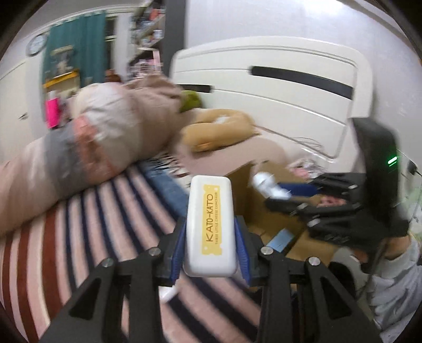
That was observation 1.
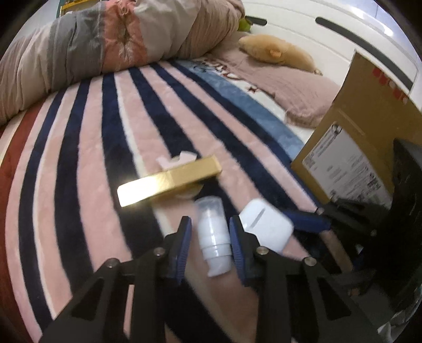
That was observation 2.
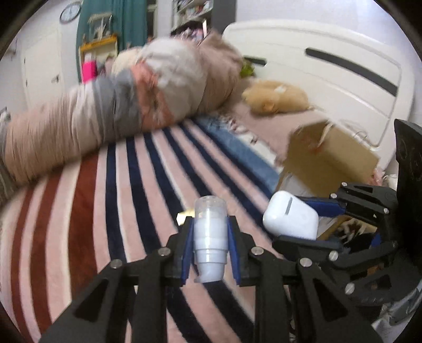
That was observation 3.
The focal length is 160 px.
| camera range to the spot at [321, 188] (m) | 0.204 |
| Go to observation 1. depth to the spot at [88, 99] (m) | 0.447 |
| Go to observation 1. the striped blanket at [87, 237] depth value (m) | 0.329 |
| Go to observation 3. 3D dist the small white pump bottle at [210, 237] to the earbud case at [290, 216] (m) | 0.062 |
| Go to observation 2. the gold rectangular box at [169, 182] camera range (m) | 0.124 |
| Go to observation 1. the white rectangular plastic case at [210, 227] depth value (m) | 0.113 |
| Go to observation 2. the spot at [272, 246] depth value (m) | 0.113 |
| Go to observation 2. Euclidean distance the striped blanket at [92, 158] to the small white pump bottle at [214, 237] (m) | 0.152 |
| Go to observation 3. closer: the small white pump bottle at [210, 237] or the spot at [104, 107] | small white pump bottle at [210, 237] |
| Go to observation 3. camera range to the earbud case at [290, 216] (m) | 0.109 |
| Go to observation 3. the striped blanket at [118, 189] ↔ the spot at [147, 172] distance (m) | 0.089 |
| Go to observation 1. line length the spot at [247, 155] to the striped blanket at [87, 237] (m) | 0.544 |
